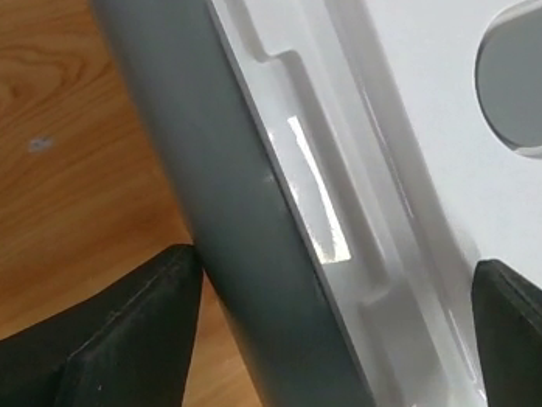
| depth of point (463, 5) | 15 centimeters |
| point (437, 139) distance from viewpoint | 14 centimeters |
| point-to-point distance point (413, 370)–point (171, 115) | 7 centimeters |
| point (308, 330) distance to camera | 14 centimeters |
